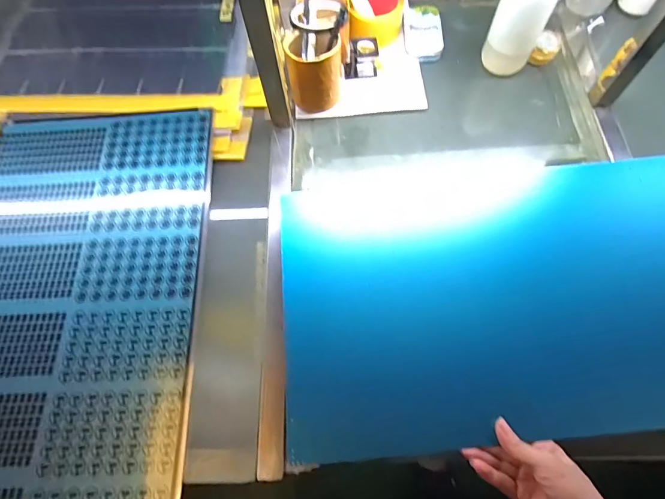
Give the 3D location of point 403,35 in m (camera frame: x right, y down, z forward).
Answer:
(0.126, -0.379, 0.665)

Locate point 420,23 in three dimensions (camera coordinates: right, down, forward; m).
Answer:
(0.155, -0.401, 0.668)

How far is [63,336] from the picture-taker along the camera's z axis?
19.27 inches

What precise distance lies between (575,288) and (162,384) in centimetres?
62.6

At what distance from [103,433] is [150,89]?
0.524m

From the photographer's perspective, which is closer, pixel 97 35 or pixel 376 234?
pixel 376 234

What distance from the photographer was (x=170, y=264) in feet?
1.700

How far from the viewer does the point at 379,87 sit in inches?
25.21

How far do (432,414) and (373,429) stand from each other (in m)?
0.094

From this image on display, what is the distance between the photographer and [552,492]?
0.357m

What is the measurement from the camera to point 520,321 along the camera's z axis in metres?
0.609

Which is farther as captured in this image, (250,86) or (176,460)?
(250,86)

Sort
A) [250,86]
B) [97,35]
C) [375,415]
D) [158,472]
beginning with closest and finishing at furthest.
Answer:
1. [158,472]
2. [375,415]
3. [250,86]
4. [97,35]

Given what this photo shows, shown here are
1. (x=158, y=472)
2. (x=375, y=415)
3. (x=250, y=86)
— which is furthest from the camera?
(x=250, y=86)

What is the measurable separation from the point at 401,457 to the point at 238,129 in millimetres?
556

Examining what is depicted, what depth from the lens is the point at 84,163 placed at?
58.6 centimetres

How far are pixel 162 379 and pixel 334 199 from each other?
0.341 meters

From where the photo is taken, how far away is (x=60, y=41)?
27.69 inches

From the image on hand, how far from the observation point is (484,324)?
24.05 inches

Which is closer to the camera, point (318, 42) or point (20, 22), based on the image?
point (318, 42)

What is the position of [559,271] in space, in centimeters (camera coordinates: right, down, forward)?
(37.0, 3.6, 61.3)

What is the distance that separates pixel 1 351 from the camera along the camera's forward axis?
1.593 ft

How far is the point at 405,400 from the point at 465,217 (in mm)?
306
